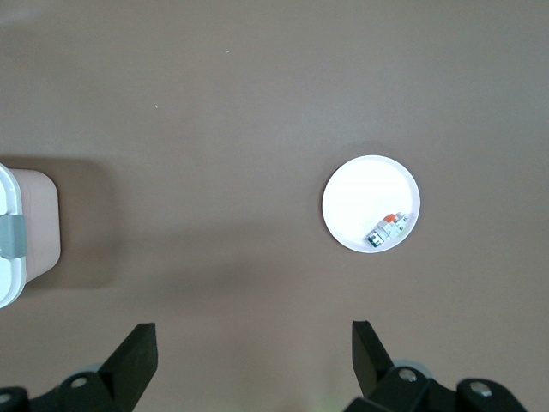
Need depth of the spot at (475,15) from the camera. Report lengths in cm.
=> about 60.1 centimeters
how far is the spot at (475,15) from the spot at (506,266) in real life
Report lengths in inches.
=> about 18.9 inches
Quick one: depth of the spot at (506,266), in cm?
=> about 65.3 centimeters
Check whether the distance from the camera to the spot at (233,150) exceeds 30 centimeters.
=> yes
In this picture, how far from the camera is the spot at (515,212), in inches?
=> about 25.2 inches
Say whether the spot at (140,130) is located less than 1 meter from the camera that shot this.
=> yes
